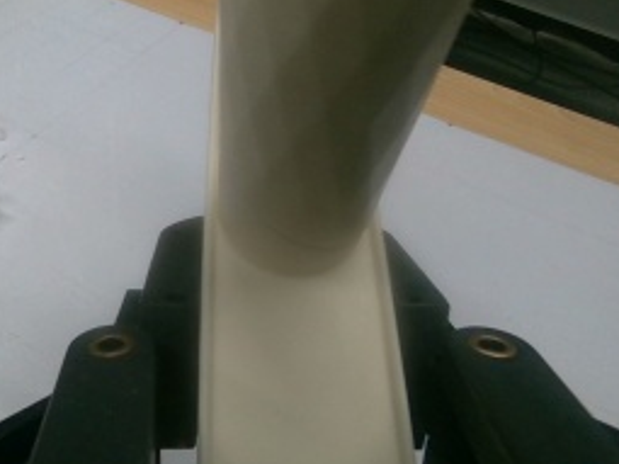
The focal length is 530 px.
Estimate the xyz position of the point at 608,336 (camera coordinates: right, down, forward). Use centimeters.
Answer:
(13.4, 4.8, 26.2)

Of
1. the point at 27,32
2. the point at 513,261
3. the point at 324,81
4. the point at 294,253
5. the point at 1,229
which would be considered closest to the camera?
the point at 324,81

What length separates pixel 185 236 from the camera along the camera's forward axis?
0.319 ft

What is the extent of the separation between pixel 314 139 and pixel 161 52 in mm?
316

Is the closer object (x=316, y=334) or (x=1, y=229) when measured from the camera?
(x=316, y=334)

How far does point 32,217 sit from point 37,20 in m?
0.19

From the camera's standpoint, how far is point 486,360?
0.07 meters

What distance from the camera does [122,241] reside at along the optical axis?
0.796ft

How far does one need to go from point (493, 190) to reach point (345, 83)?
0.27 metres

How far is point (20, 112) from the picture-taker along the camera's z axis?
28.7 cm

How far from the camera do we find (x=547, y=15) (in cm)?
150.0

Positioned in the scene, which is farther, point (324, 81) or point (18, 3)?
point (18, 3)

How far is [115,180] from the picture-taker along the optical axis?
0.27 meters

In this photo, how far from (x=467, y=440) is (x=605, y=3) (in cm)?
163.4

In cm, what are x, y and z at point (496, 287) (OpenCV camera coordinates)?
(8.8, 2.7, 26.8)

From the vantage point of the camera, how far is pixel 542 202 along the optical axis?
31.4 centimetres

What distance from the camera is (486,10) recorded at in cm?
161.9

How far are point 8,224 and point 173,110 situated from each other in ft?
0.39

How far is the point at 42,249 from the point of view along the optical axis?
23.1cm

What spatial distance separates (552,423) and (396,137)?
0.04 meters

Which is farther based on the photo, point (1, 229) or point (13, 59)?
point (13, 59)

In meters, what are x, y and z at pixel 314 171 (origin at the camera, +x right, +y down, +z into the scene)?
(0.000, -0.008, 0.073)

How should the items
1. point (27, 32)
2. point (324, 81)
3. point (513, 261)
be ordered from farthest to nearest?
point (27, 32) > point (513, 261) > point (324, 81)
